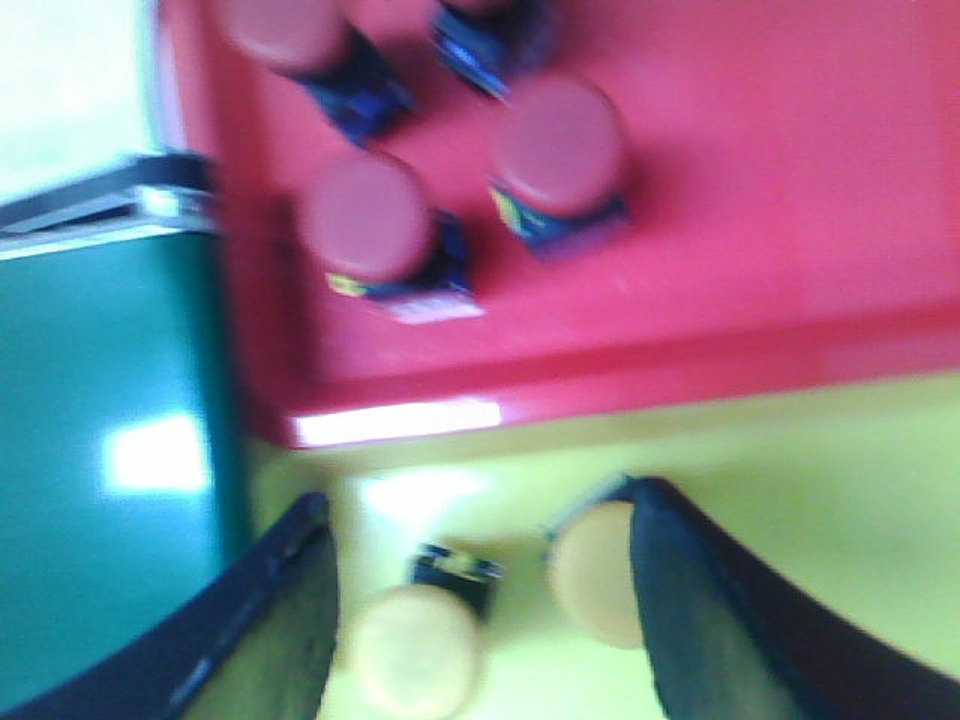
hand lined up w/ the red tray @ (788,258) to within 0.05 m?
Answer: No.
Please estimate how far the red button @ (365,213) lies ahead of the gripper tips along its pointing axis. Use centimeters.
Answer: 11.5 cm.
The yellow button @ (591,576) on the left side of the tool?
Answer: No.
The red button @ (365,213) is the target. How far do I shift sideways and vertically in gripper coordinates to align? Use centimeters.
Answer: Left 3.6 cm / up 3.1 cm.
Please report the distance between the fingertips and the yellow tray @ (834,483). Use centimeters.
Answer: 19.6 cm.
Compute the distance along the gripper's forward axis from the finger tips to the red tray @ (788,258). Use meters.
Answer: 0.170 m.
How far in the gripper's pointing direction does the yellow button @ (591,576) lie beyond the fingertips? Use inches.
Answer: 2.8 in.
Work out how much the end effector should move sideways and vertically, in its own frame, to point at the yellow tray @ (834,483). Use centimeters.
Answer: Right 12.5 cm / down 7.0 cm.
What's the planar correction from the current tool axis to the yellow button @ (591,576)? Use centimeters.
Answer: Right 2.9 cm / down 6.2 cm.
